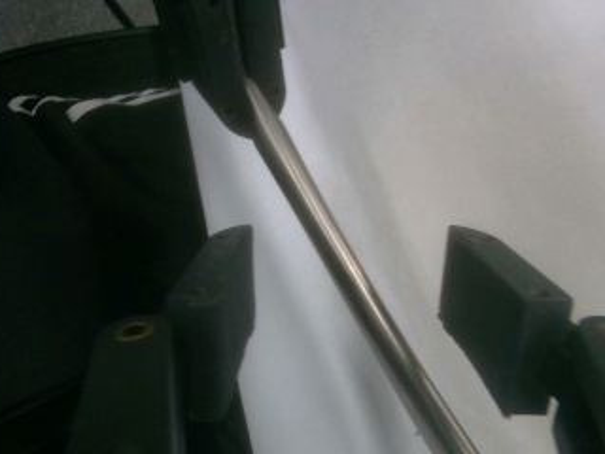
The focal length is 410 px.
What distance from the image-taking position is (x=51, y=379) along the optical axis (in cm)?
17.2

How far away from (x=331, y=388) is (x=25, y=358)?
12.6cm

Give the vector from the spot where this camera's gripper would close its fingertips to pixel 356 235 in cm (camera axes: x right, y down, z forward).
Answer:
(1.1, -0.3, 5.4)

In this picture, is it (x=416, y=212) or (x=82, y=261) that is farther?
(x=82, y=261)

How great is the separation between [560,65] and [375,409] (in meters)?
0.17

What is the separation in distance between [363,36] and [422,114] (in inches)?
1.93

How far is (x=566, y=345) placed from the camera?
0.07 metres

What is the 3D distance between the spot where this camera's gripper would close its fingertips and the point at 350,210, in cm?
5.9

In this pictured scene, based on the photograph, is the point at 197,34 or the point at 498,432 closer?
the point at 197,34

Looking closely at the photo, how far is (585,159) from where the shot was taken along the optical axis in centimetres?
16.9

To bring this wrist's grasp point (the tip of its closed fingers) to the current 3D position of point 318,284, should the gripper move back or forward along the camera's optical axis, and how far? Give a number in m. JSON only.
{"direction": "forward", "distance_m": 0.049}

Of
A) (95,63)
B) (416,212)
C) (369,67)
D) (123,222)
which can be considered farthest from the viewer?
(95,63)

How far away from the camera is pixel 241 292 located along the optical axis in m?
0.09

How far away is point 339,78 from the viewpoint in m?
0.19

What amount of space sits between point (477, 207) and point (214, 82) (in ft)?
0.38

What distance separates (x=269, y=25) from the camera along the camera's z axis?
10.2 centimetres

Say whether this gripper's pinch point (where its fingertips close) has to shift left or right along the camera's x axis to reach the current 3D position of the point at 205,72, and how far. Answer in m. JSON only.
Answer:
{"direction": "left", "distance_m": 0.036}

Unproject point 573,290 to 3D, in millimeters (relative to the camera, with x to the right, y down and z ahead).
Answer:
(104, 24, 154)

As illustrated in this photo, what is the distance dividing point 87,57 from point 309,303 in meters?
0.30

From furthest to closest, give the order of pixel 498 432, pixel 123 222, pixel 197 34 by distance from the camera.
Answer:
pixel 123 222 > pixel 498 432 > pixel 197 34

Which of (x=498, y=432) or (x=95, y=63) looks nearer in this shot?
(x=498, y=432)

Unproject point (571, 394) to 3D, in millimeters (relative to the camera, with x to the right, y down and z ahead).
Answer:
(42, 26, 63)

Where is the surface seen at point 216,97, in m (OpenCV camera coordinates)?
(-0.022, -0.033, 0.105)

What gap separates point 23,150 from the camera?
202 millimetres

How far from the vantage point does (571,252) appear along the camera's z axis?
0.16m

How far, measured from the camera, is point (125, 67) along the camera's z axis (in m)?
0.32
